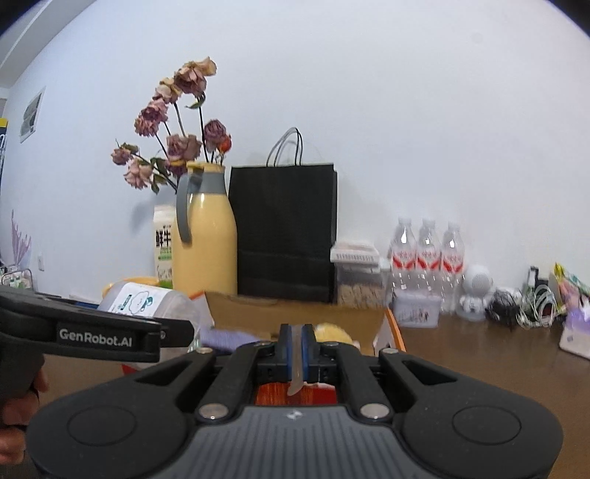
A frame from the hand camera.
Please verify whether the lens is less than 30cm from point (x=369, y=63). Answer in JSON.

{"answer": false}

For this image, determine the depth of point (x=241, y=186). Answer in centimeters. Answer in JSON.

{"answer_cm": 61}

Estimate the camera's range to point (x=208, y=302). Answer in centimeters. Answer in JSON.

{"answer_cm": 48}

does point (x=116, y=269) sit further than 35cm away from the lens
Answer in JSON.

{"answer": true}

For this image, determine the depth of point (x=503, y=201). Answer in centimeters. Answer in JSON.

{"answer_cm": 55}

